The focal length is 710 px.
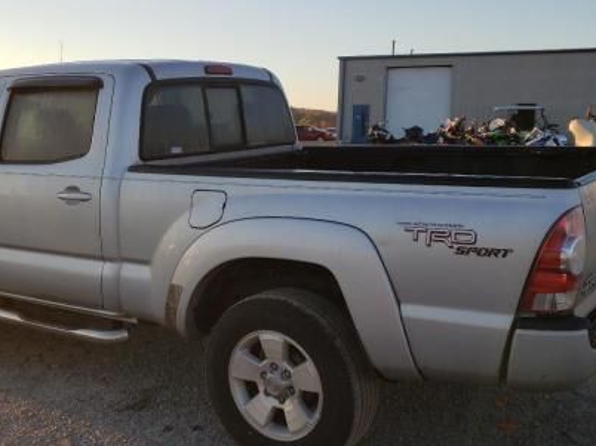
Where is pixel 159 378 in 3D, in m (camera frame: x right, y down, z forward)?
(-0.87, 0.98, 4.38)

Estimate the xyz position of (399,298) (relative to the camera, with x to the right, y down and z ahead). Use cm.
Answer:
(41, 31, 292)

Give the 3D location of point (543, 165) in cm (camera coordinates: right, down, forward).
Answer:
(145, -34, 438)

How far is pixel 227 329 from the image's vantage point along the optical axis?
3319 millimetres

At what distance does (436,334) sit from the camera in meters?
2.88

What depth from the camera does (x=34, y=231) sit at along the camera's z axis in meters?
3.99

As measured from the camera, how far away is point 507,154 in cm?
458

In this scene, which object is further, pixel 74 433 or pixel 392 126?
pixel 392 126

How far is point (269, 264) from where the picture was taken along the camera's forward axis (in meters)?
3.37

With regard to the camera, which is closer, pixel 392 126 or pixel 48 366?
pixel 48 366

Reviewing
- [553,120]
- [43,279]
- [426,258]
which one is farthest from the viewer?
[553,120]

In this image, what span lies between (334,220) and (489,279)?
2.20ft

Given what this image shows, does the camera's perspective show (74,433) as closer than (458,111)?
Yes

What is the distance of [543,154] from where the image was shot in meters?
4.44

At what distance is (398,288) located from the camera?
2906 mm

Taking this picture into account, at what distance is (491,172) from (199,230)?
2.15m

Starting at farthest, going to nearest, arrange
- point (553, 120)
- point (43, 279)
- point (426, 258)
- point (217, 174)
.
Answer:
1. point (553, 120)
2. point (43, 279)
3. point (217, 174)
4. point (426, 258)

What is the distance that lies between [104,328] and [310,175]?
1577mm

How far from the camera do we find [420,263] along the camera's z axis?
2.83 m

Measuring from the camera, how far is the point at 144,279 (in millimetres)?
3635

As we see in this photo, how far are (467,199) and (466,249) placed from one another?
191 mm

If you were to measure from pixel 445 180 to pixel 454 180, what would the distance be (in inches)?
1.3

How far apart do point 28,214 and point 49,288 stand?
445mm
